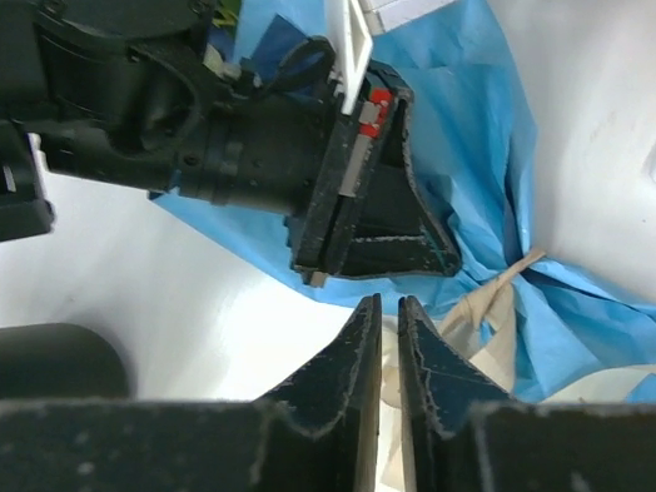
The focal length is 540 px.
Question: Answer this for the image: the spot at pixel [90, 348] closer to the camera than the spot at pixel [313, 97]?
Answer: No

Question: How far off is the spot at pixel [82, 46] from whoever took this picture? Reply in plain English.
Answer: The spot at pixel [82, 46] is at a depth of 0.161 metres.

Question: what depth is the spot at pixel [263, 159] at
Reply in plain English.
Answer: The spot at pixel [263, 159] has a depth from the camera of 0.233 metres.

